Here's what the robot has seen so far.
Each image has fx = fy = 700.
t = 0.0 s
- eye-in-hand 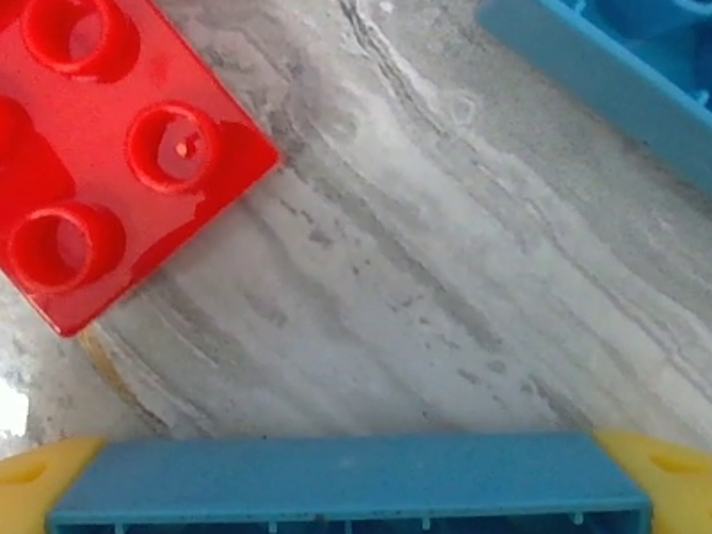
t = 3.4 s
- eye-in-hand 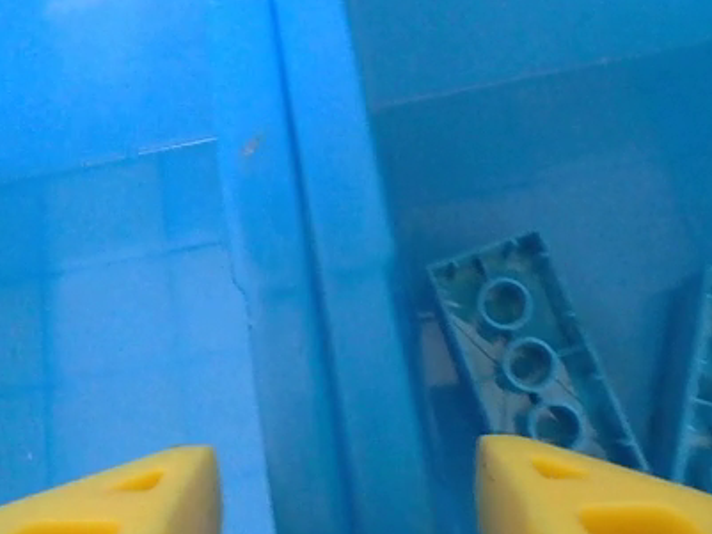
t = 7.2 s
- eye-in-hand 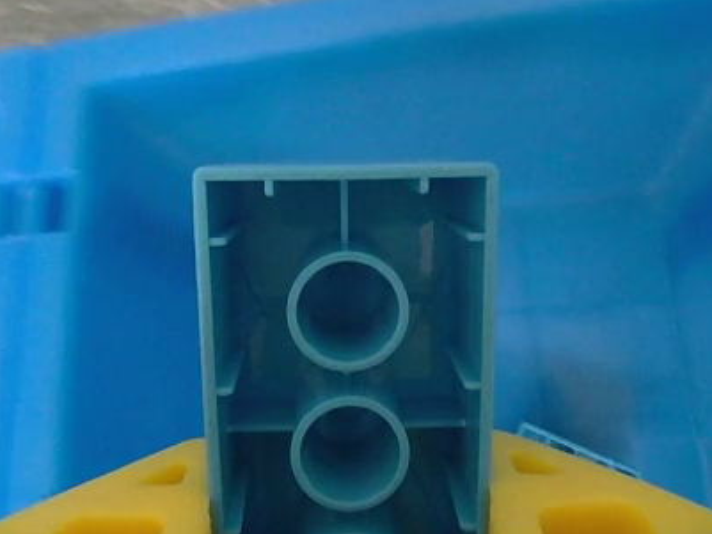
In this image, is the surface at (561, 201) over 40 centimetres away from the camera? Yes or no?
no

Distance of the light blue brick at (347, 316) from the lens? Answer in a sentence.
From the viewpoint of this photo, the light blue brick at (347, 316) is 8.4 centimetres away.

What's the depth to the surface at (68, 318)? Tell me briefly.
The surface at (68, 318) sits 12.7 centimetres from the camera.

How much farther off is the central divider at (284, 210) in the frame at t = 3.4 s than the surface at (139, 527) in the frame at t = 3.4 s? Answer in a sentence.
The front-to-back separation from the surface at (139, 527) in the frame at t = 3.4 s back to the central divider at (284, 210) in the frame at t = 3.4 s is 2.9 centimetres.

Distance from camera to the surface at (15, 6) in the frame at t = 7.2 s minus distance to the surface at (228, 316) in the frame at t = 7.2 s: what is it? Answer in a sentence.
The surface at (15, 6) in the frame at t = 7.2 s is more remote from the camera than the surface at (228, 316) in the frame at t = 7.2 s by 21.6 centimetres.

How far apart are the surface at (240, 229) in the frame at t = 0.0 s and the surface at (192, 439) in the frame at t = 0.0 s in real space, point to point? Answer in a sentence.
The vector from the surface at (240, 229) in the frame at t = 0.0 s to the surface at (192, 439) in the frame at t = 0.0 s has a length of 3.0 centimetres.

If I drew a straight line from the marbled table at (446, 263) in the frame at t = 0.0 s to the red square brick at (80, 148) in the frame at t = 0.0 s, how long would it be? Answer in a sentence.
Measured in 3D, the distance from the marbled table at (446, 263) in the frame at t = 0.0 s to the red square brick at (80, 148) in the frame at t = 0.0 s is 4.9 centimetres.

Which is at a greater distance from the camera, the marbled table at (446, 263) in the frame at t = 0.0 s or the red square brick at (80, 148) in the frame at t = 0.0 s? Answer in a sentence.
In terms of distance to the camera, between the marbled table at (446, 263) in the frame at t = 0.0 s and the red square brick at (80, 148) in the frame at t = 0.0 s the larger belongs to the marbled table.

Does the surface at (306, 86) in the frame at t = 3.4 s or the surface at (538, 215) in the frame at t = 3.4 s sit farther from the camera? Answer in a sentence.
Ranking the surface at (306, 86) in the frame at t = 3.4 s and the surface at (538, 215) in the frame at t = 3.4 s by depth, the farther comes out as the surface at (538, 215) in the frame at t = 3.4 s.

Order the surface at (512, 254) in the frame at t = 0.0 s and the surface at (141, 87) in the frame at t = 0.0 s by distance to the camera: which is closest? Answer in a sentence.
Between the surface at (512, 254) in the frame at t = 0.0 s and the surface at (141, 87) in the frame at t = 0.0 s, the one that comes first in depth is the surface at (141, 87) in the frame at t = 0.0 s.

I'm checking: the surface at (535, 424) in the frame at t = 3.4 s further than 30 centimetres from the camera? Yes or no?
no

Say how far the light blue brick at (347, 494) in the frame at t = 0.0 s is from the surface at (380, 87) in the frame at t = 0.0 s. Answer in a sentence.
The straight-line distance between the light blue brick at (347, 494) in the frame at t = 0.0 s and the surface at (380, 87) in the frame at t = 0.0 s is 5.1 centimetres.

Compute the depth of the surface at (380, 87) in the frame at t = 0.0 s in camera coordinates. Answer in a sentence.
The surface at (380, 87) in the frame at t = 0.0 s has a depth from the camera of 9.2 centimetres.

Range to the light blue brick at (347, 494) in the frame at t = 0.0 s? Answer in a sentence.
The depth at the light blue brick at (347, 494) in the frame at t = 0.0 s is 7.6 centimetres.

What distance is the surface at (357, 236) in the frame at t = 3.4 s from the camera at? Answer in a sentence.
The depth at the surface at (357, 236) in the frame at t = 3.4 s is 9.7 centimetres.

